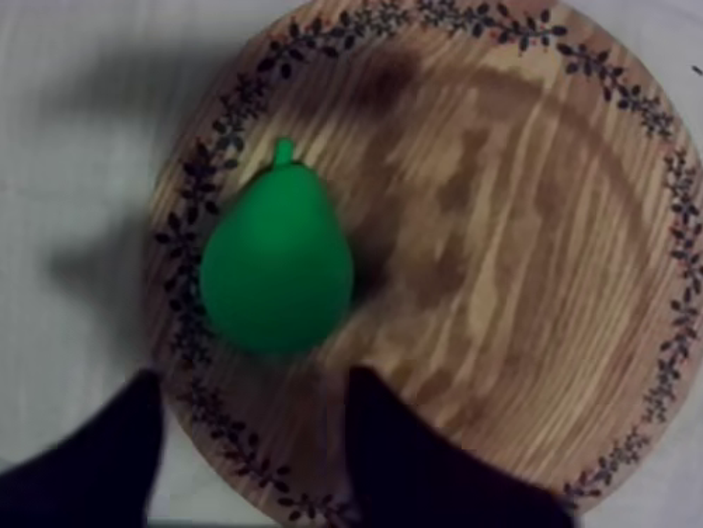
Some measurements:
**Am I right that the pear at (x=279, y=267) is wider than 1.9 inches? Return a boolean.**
true

